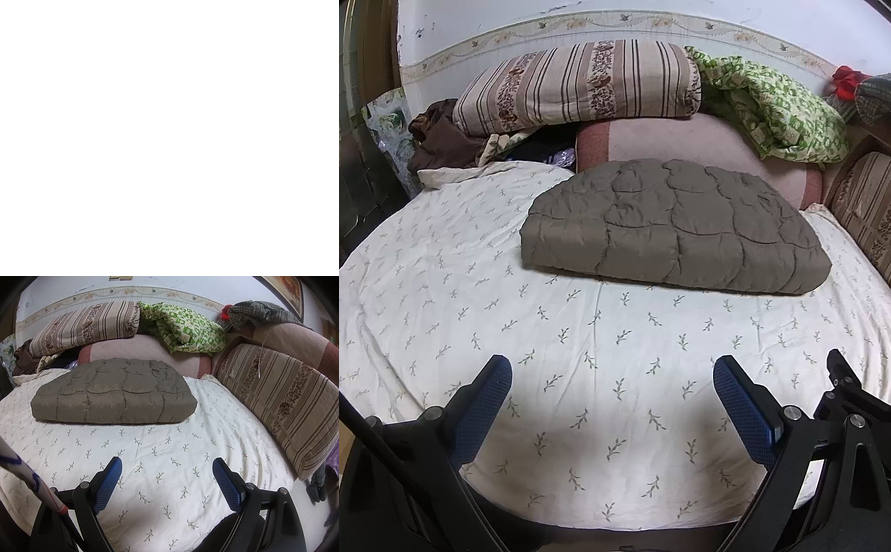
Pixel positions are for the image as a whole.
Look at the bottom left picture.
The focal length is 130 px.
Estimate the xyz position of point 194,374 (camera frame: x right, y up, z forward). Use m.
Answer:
(0.160, 0.279, 0.719)

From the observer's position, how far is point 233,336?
0.61m

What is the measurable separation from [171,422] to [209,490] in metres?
0.22

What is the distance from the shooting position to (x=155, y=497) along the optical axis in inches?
8.12

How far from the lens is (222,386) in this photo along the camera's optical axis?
0.67 metres

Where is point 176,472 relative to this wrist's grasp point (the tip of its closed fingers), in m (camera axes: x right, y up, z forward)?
(0.017, -0.066, 0.126)

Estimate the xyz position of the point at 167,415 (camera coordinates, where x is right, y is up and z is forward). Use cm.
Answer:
(0.0, 1.8, 34.3)

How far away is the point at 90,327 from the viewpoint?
1.489 ft

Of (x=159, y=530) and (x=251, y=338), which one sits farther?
(x=251, y=338)

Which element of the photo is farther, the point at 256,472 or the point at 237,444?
the point at 237,444

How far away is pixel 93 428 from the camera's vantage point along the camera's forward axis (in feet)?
1.03

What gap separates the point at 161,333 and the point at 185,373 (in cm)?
26.6

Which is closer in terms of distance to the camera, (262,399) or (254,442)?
(254,442)

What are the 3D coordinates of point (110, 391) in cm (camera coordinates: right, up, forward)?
(-14.3, 7.7, 29.7)

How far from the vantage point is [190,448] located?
0.31 metres

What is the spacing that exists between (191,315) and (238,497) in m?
0.79

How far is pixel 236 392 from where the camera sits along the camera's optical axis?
61.0 centimetres

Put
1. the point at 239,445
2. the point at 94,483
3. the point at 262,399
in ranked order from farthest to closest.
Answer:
1. the point at 262,399
2. the point at 239,445
3. the point at 94,483

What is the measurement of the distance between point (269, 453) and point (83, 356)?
94.7 cm

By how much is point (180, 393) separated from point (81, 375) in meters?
0.31

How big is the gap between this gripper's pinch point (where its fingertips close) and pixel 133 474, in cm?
14.5

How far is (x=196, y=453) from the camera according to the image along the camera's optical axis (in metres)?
0.30

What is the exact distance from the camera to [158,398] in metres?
0.32

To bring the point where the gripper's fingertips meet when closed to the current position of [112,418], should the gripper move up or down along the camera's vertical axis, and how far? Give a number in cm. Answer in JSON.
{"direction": "up", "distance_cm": 4.7}

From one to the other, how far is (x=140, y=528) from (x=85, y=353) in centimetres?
78.7

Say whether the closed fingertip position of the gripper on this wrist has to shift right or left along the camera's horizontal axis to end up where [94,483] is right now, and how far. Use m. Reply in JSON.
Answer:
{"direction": "left", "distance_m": 0.051}

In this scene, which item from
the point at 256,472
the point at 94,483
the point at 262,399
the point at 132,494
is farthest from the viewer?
the point at 262,399
